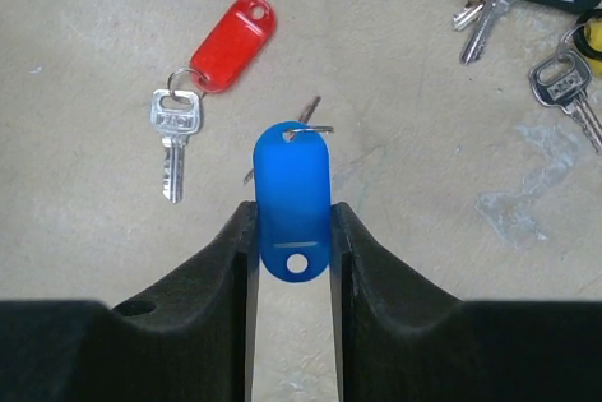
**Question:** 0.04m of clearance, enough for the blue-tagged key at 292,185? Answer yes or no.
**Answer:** yes

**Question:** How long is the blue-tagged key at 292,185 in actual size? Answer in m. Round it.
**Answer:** 0.05m

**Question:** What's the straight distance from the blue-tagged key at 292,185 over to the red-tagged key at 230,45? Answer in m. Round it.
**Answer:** 0.10m

